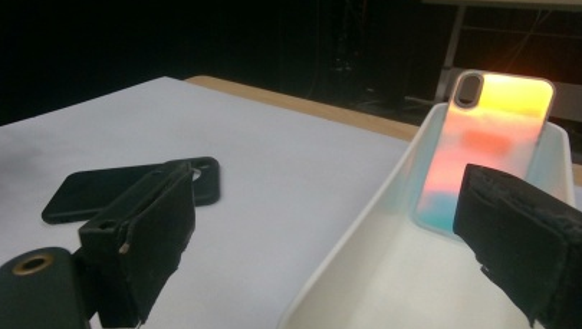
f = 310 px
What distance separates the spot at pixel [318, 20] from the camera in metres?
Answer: 1.384
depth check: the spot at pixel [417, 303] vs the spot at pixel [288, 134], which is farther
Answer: spot at pixel [288, 134]
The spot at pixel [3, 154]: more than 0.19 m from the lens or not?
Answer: Yes
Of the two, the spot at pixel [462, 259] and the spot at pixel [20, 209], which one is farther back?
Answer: spot at pixel [20, 209]
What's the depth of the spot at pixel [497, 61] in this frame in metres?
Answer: 1.526
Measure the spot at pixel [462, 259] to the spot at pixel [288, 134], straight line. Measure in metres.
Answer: 0.267
